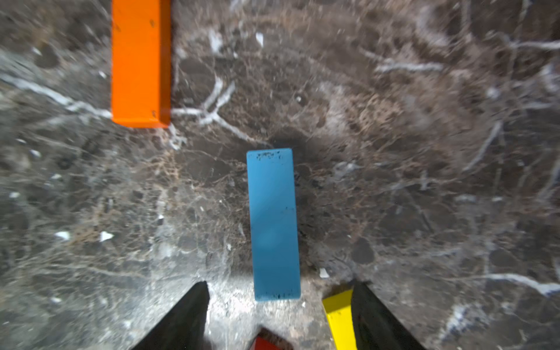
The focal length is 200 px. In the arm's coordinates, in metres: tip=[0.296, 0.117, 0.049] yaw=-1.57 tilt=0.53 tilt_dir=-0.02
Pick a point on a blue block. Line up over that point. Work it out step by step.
Blue block: pixel (269, 163)
Going straight down, the gripper lands at: (277, 272)
Error right in the picture ≈ -0.005 m
Error up in the picture ≈ 0.061 m
Picture right, in the arm's axes = (cos(yaw), sin(yaw)) = (cos(-1.57), sin(-1.57)) = (0.001, -1.000)
Picture up, in the arm's axes = (-sin(yaw), cos(yaw)) = (1.000, 0.001)
Move = error right × picture right + error up × picture up = -0.005 × (0.001, -1.000) + 0.061 × (1.000, 0.001) = (0.061, 0.005) m
New position = tip + move = (0.296, 0.117) + (0.061, 0.005) = (0.357, 0.122) m
Length of the move = √(0.061² + 0.005²) = 0.061 m
Already lined up (within 0.02 m)? 0.061 ≥ 0.02, so no
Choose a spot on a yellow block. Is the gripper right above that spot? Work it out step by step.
Yellow block: pixel (335, 304)
Going straight down, the gripper lands at: (277, 272)
Error right in the picture ≈ 0.038 m
Error up in the picture ≈ -0.022 m
Picture right, in the arm's axes = (cos(yaw), sin(yaw)) = (cos(-1.57), sin(-1.57)) = (0.001, -1.000)
Picture up, in the arm's axes = (-sin(yaw), cos(yaw)) = (1.000, 0.001)
Move = error right × picture right + error up × picture up = 0.038 × (0.001, -1.000) + (-0.022) × (1.000, 0.001) = (-0.022, -0.038) m
New position = tip + move = (0.296, 0.117) + (-0.022, -0.038) = (0.274, 0.079) m
Length of the move = √((-0.022)² + (-0.038)²) = 0.044 m
Lined up (within 0.02 m)? 0.044 ≥ 0.02, so no
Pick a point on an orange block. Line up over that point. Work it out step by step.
Orange block: pixel (141, 17)
Going straight down, the gripper lands at: (277, 272)
Error right in the picture ≈ -0.084 m
Error up in the picture ≈ 0.144 m
Picture right, in the arm's axes = (cos(yaw), sin(yaw)) = (cos(-1.57), sin(-1.57)) = (0.001, -1.000)
Picture up, in the arm's axes = (-sin(yaw), cos(yaw)) = (1.000, 0.001)
Move = error right × picture right + error up × picture up = -0.084 × (0.001, -1.000) + 0.144 × (1.000, 0.001) = (0.144, 0.084) m
New position = tip + move = (0.296, 0.117) + (0.144, 0.084) = (0.440, 0.201) m
Length of the move = √(0.144² + 0.084²) = 0.167 m
Already lined up (within 0.02 m)? 0.167 ≥ 0.02, so no
